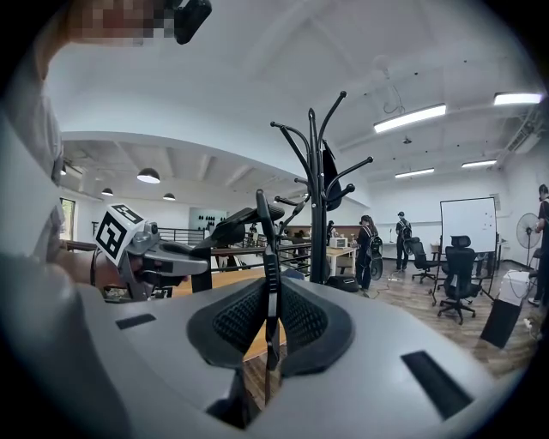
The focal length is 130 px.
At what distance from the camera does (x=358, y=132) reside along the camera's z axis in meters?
2.455

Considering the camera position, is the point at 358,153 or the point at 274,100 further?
the point at 358,153

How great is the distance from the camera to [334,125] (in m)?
2.419

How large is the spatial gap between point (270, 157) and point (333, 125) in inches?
75.42

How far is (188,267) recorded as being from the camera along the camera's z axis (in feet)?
0.536

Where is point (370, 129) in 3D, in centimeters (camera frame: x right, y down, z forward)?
(221.0, -204.6, 227.9)

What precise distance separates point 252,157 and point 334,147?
100.28 inches

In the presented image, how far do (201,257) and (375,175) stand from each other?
5.565 metres

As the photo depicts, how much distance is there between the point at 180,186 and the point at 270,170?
5181 millimetres

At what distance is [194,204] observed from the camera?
5319 millimetres

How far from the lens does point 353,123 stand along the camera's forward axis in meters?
2.217

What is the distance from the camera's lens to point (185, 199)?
5122 millimetres

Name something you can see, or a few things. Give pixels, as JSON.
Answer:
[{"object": "strap", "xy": [268, 253]}]

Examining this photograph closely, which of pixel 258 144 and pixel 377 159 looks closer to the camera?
pixel 258 144

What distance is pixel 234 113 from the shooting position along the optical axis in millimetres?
1515

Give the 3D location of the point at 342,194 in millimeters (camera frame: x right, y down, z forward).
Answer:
(171, -59, 304)

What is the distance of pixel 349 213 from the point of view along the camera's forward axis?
5086mm

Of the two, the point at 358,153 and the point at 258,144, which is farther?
the point at 358,153
